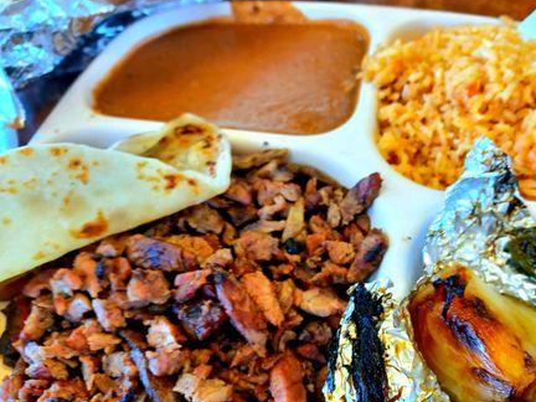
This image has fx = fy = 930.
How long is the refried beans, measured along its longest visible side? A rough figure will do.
12 centimeters
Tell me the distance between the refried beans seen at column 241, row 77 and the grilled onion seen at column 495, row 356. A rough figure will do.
21 centimeters
